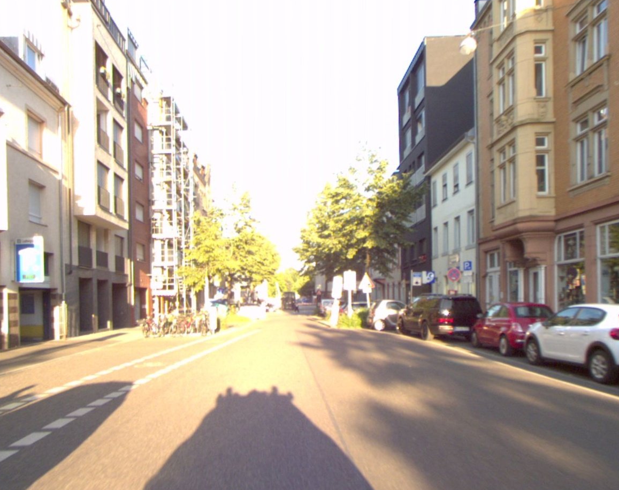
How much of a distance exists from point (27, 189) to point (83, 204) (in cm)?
409

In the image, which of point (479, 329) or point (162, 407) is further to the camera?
point (479, 329)

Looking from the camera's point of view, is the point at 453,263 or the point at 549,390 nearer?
the point at 549,390

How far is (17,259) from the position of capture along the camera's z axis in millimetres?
16903

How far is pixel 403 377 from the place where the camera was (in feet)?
33.4

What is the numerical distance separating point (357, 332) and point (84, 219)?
1437 centimetres

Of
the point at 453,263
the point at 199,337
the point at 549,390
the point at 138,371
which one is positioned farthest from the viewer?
the point at 453,263

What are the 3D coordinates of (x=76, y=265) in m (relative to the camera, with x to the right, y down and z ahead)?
(-11.09, 1.01, 22.41)

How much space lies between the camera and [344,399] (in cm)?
782

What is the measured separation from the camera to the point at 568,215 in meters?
18.1

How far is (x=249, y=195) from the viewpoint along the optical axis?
38046mm

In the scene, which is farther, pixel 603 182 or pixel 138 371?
pixel 603 182

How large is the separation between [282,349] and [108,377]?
19.8ft

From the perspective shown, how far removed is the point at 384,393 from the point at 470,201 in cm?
2140

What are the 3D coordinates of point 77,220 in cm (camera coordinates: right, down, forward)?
(-1112, -111, 2281)

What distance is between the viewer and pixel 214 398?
8.27m

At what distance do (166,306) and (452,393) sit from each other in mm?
34287

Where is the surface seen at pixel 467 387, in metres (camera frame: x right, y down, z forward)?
(2.93, 2.69, 9.06)

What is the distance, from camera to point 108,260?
26.6 meters

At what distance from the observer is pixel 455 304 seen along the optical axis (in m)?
19.3

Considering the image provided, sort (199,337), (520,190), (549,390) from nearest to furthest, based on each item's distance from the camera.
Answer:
(549,390), (520,190), (199,337)

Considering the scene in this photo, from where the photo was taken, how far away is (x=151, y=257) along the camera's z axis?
34995 millimetres

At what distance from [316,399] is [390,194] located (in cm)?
2117
